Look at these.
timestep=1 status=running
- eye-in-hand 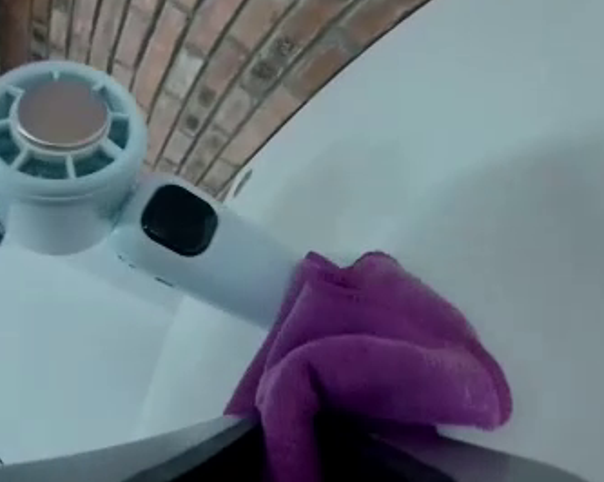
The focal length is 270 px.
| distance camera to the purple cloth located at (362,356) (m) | 0.096 |
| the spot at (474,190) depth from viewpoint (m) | 0.140 |
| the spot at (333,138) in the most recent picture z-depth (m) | 0.318 |
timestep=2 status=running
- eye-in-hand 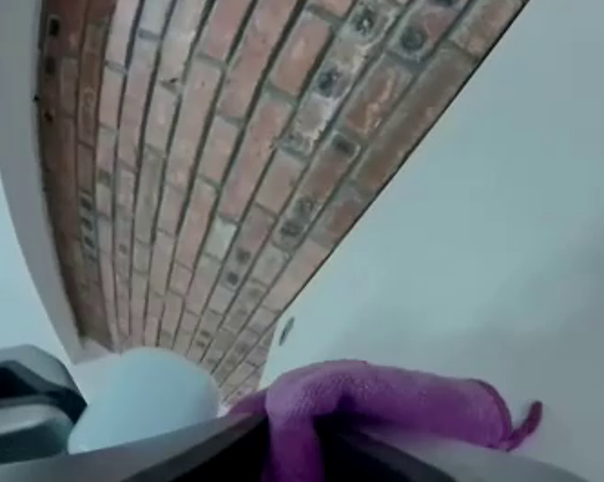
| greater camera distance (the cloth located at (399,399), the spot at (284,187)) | spot at (284,187) |
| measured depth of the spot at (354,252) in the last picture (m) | 0.432 |
